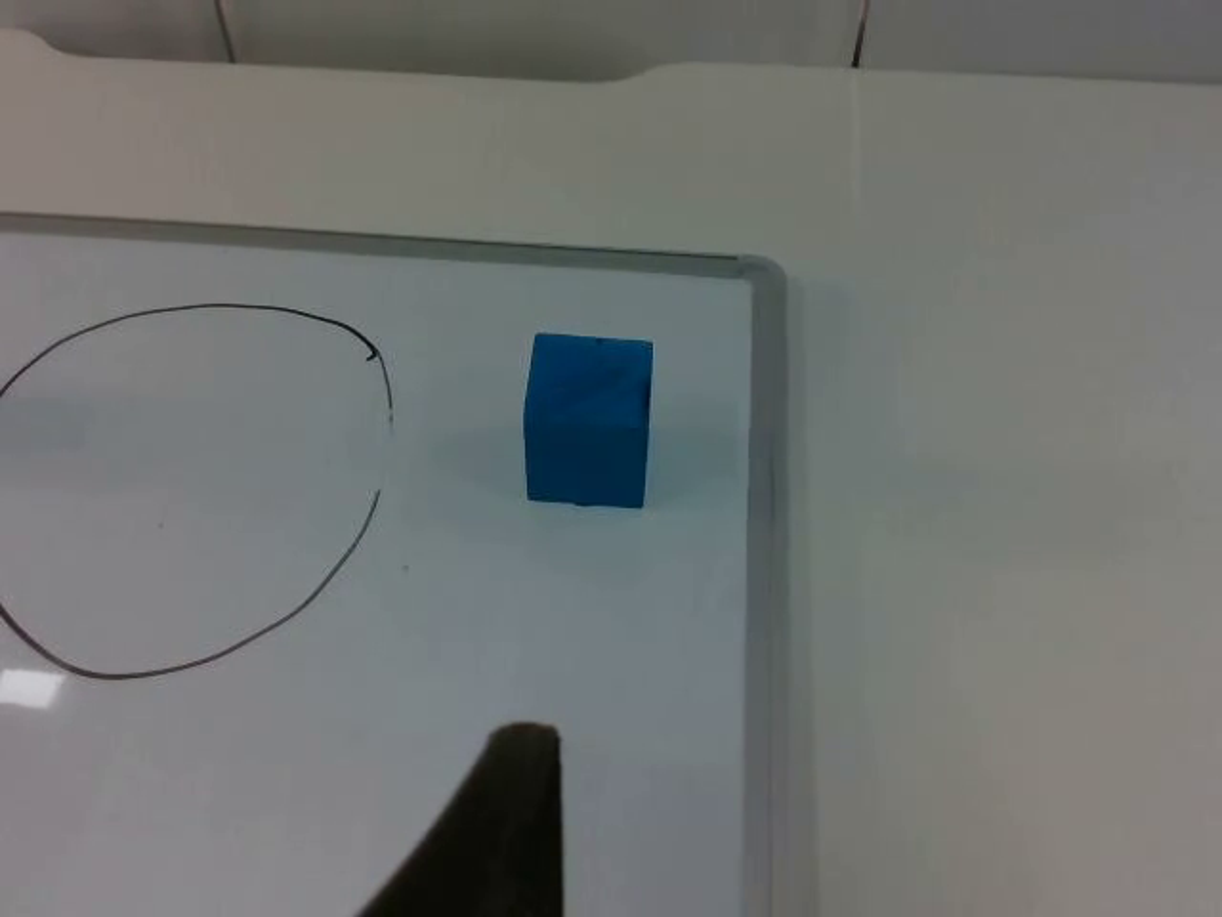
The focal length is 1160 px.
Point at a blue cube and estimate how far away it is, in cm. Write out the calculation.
Location: (587, 386)
Edge pixels: (582, 505), (590, 337)
Apparent size = √((590 − 582)² + (505 − 337)²) = 168 px
Actual size ≈ 6.8 cm
Depth = focal length × actual size / apparent size = 1160 × 6.8 / 168 = 47.0 cm
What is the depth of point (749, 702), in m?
0.418
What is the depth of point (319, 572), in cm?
45.5
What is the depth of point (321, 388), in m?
0.522
